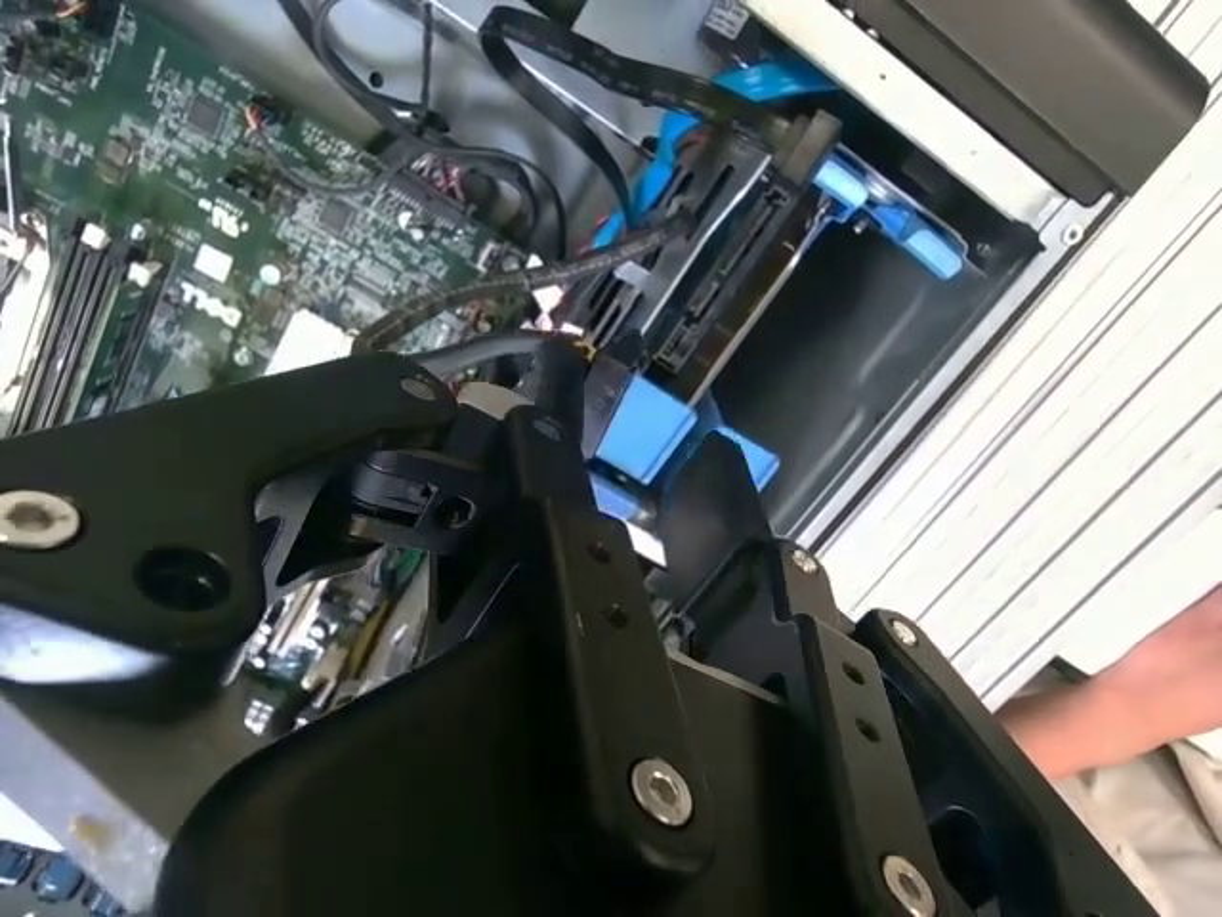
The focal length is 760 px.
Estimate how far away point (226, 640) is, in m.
0.066
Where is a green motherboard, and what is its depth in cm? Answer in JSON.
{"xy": [188, 247], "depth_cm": 32.3}
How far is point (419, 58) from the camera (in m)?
0.306
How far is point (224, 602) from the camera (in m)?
0.069
